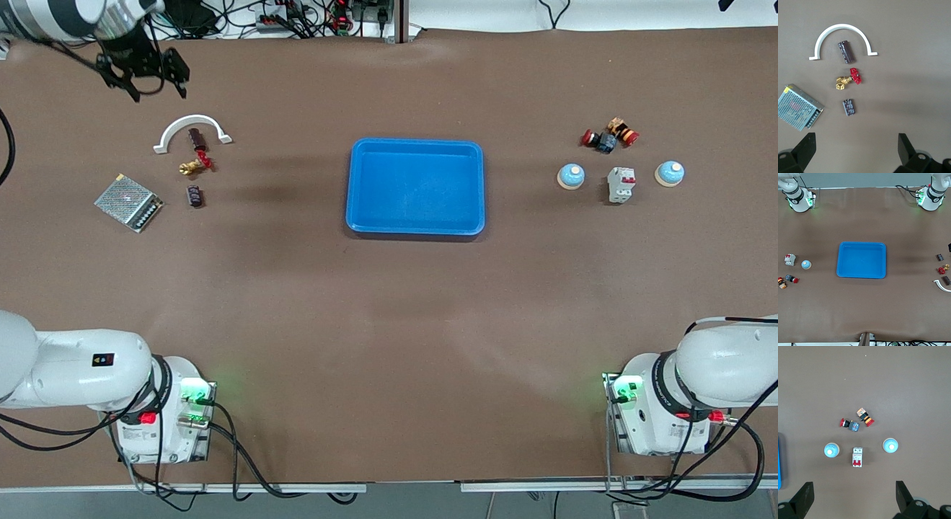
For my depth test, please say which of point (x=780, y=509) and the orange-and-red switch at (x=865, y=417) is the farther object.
The orange-and-red switch at (x=865, y=417).
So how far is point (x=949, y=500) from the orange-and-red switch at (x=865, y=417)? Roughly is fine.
My estimate is 52 centimeters.
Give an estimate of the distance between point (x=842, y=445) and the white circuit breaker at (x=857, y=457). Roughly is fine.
About 10 centimeters.
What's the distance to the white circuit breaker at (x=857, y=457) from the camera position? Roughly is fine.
That's 55 centimeters.
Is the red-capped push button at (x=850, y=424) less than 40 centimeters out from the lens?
no
